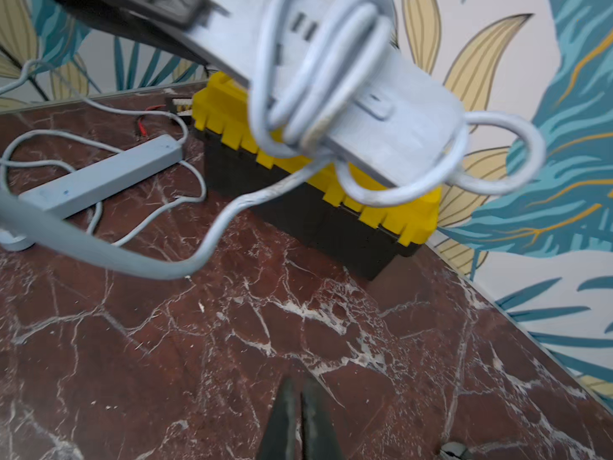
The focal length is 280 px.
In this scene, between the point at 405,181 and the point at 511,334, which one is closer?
the point at 405,181

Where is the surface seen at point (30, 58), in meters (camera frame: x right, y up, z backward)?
(-0.516, 0.298, -0.507)

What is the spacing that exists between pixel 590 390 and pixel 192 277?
0.667 metres

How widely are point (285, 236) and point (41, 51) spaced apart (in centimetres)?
56.4

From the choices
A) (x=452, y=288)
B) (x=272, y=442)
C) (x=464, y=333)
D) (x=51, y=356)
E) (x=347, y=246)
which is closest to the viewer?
(x=272, y=442)

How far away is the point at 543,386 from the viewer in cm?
45.8

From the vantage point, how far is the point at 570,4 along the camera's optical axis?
0.364 meters

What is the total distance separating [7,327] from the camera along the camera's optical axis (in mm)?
298

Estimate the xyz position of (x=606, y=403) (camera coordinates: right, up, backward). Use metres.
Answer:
(0.493, -0.267, -0.490)

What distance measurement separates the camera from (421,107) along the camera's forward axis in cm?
12.3

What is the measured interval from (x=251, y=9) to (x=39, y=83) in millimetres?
688

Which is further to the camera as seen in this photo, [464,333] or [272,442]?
[464,333]

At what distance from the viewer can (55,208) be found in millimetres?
362

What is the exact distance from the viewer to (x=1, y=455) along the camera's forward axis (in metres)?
0.245

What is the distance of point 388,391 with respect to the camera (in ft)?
1.250

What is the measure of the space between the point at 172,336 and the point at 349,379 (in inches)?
9.07

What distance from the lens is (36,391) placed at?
27.6 centimetres

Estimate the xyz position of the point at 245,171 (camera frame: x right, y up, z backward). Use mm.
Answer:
(-94, 82, -427)

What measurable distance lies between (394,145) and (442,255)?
1.779ft

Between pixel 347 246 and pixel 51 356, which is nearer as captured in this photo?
pixel 51 356

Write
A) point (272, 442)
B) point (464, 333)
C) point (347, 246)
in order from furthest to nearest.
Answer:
point (464, 333) > point (347, 246) > point (272, 442)

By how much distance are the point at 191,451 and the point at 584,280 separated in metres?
0.591

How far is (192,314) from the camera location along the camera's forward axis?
364mm
